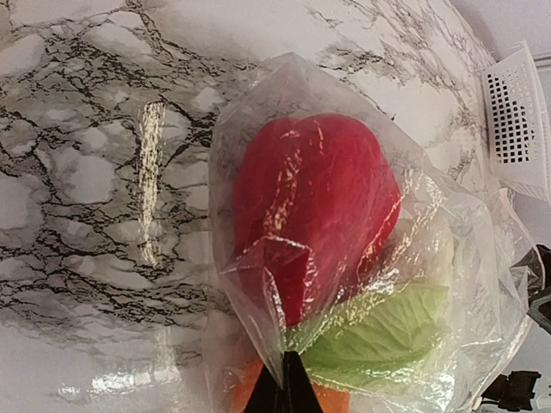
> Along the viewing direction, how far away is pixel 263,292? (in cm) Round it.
Depth: 10cm.
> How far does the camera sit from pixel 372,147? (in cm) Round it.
That's 10cm.
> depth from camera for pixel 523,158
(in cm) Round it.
About 33cm.
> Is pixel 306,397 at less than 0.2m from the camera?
Yep
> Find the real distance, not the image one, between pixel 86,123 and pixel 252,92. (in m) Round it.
0.09m or so.
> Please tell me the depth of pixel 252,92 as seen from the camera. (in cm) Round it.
15cm, roughly.
